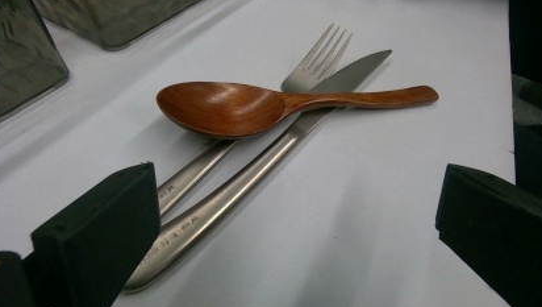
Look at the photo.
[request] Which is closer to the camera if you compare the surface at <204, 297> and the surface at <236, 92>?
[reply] The surface at <204, 297>.
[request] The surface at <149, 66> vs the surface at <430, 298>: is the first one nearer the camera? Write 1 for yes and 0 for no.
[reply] 0
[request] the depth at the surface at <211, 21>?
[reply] 9.1 in.
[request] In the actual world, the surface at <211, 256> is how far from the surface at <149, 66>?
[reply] 5.3 in.
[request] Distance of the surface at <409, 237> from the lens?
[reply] 5.3 in.
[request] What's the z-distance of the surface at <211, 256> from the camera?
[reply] 4.7 in.
